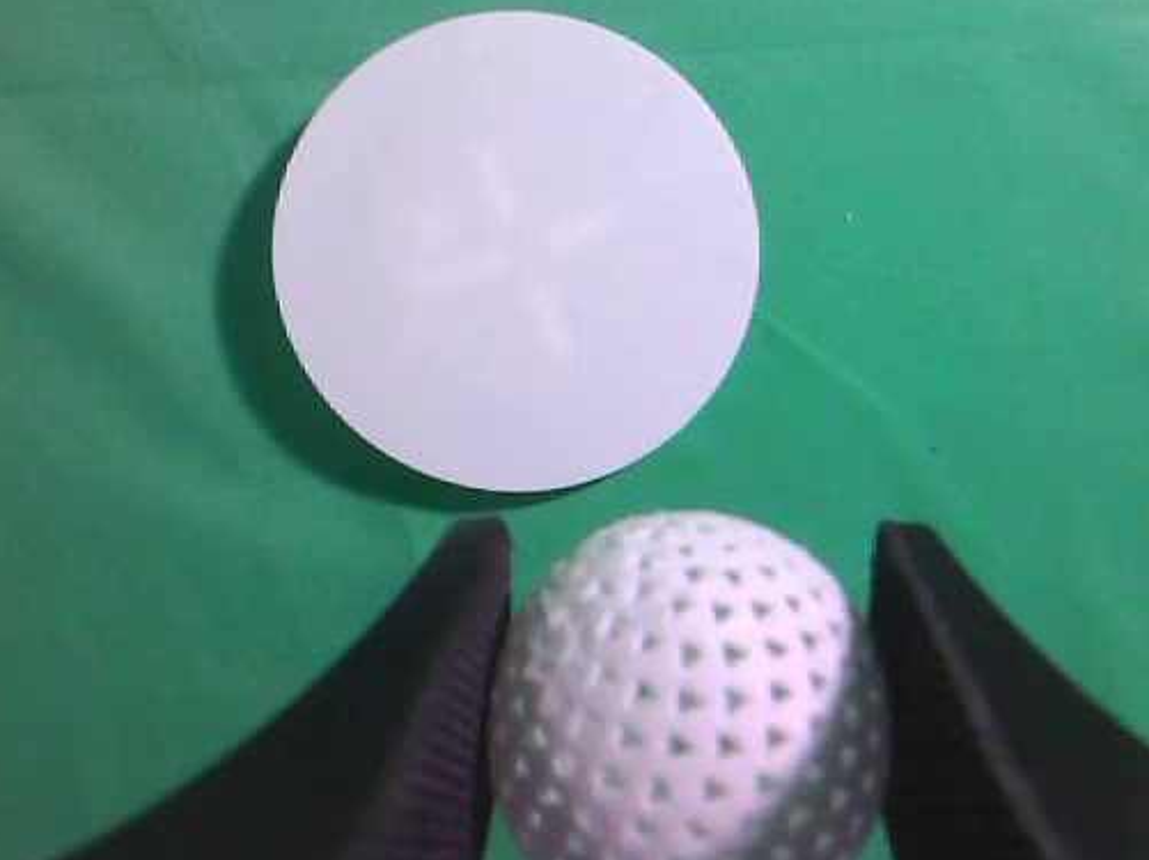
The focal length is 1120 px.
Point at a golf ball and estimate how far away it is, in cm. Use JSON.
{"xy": [693, 705], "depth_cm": 9.3}
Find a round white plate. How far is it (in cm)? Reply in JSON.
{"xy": [517, 253], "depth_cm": 28.1}
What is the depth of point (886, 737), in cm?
10.1
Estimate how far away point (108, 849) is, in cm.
6.4
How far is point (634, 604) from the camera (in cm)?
9.9
